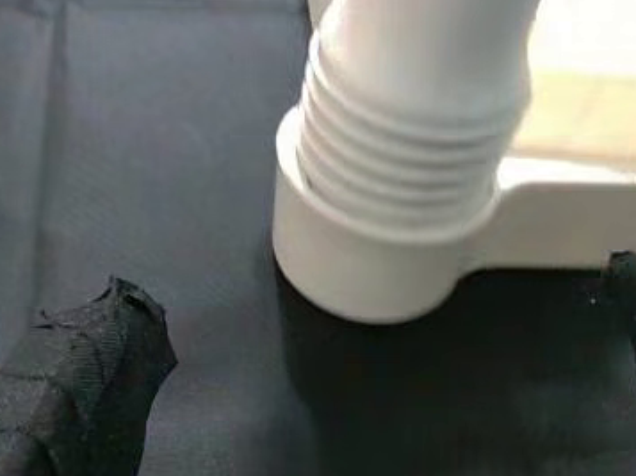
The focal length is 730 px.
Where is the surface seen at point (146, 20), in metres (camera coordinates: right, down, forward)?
(-0.061, -0.078, 0.257)

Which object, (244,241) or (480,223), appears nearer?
(480,223)

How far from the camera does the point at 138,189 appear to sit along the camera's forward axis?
19.8 centimetres

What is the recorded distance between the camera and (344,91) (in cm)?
13.0

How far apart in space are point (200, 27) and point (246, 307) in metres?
0.126

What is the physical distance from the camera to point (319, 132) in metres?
0.139

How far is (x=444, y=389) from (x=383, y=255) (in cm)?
4.0

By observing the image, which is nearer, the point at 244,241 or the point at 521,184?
the point at 521,184

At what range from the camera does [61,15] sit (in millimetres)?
252

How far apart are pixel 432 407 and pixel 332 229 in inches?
1.94

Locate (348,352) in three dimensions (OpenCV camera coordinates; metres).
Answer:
(0.007, 0.027, 0.171)

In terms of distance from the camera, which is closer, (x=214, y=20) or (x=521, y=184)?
(x=521, y=184)

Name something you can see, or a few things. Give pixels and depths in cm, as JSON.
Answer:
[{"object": "ribbed socket", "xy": [398, 221], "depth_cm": 14.4}]

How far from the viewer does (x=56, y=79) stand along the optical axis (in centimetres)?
22.7

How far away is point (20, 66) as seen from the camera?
22.9cm

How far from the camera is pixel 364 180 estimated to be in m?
0.138

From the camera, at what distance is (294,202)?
6.13 inches

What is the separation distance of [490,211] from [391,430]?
0.053 m
